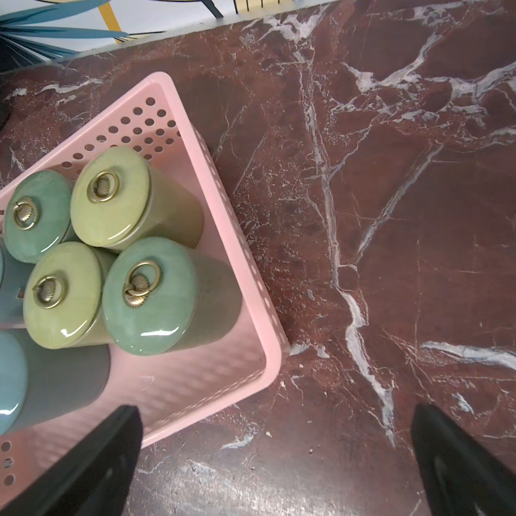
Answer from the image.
1. left or right to line up w/ the blue-grey canister at [19, 382]?
left
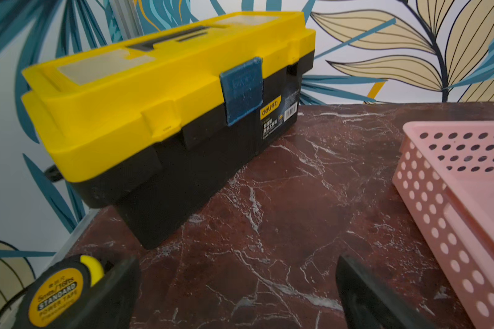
2. left or right to line up w/ the pink basket at [464, 172]?
right
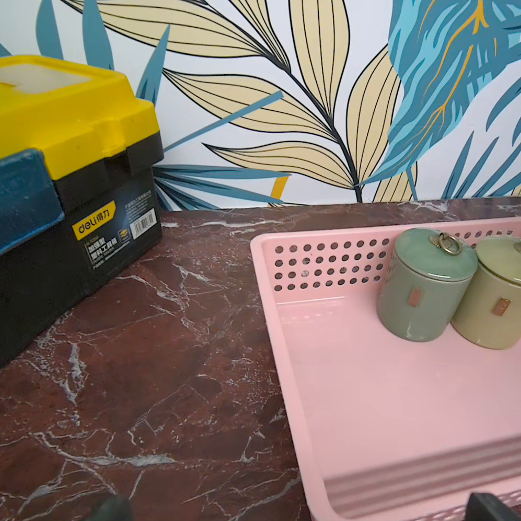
3. left or right to line up w/ the pink basket at [421, 423]?
right
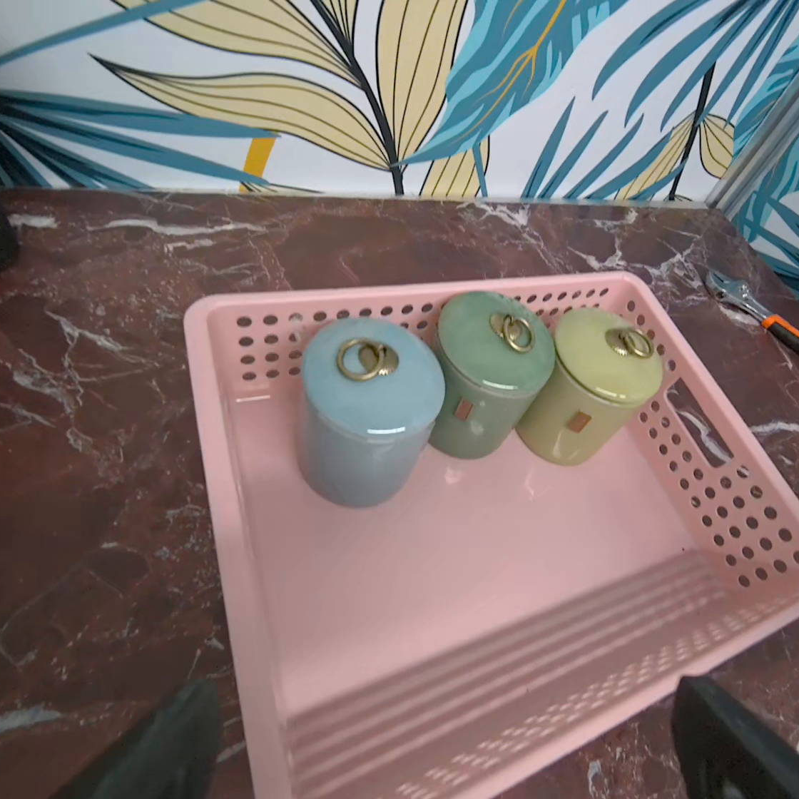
4. left or right to line up w/ the canister at [372, 372]?
left
